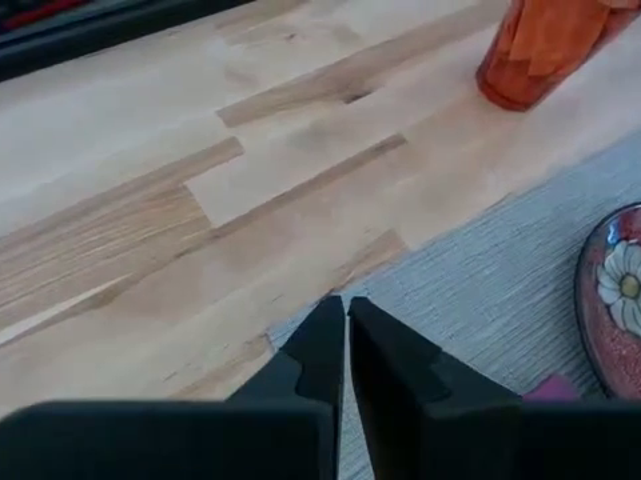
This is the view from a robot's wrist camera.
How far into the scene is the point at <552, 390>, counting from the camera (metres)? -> about 0.286m
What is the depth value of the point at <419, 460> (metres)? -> about 0.060m
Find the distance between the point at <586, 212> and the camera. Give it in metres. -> about 0.368m
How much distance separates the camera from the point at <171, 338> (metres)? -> about 0.260m
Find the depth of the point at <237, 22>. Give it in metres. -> about 0.386m
